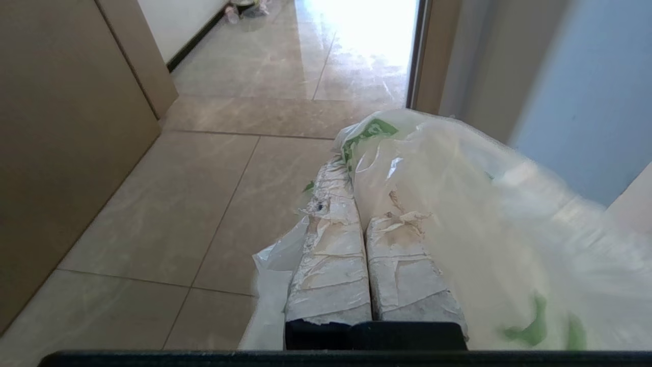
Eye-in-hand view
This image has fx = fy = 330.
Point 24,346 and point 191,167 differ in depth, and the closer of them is point 24,346.
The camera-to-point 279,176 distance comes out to 1106 mm.
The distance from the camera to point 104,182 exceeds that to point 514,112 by 403 mm.
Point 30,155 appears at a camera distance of 812 mm.
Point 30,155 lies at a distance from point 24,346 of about 453 mm.
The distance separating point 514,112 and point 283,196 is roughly 667 mm.
